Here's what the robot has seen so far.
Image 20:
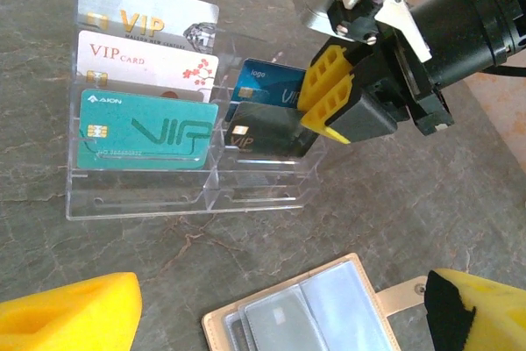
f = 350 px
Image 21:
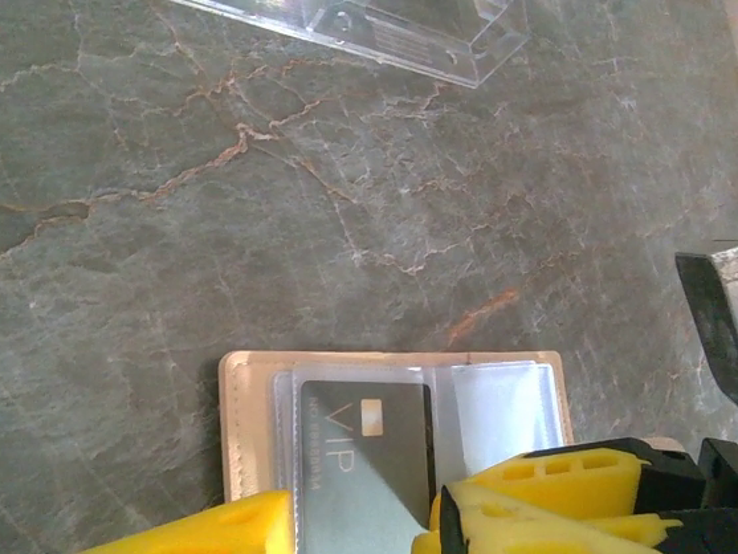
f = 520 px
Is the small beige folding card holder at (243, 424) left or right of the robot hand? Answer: For the small beige folding card holder at (243, 424), it's left.
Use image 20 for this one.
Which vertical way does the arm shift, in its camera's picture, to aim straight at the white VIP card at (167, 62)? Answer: It has to go up to point at the white VIP card at (167, 62).
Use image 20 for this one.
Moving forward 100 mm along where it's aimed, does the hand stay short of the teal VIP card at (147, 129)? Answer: Yep.
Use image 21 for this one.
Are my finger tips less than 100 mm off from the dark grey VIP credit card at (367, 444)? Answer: Yep.
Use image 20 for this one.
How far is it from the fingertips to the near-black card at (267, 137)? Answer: Estimated at 202 mm.
